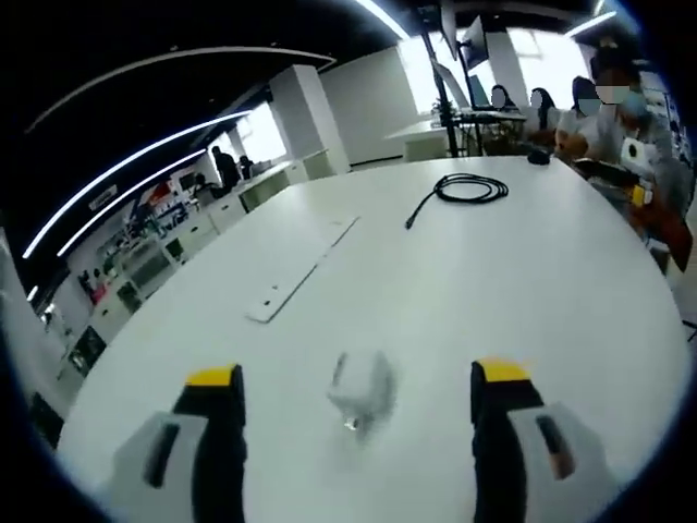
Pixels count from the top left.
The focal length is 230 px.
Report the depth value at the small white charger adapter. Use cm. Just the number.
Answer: 13.9
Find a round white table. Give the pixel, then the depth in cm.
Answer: (524,283), 19.7 cm
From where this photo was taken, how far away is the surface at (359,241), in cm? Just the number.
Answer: 38.3
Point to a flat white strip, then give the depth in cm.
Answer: (301,271), 35.7 cm
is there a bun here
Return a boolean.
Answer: False
